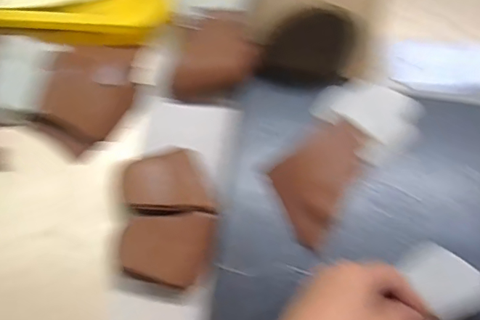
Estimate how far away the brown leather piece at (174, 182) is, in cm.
43.5
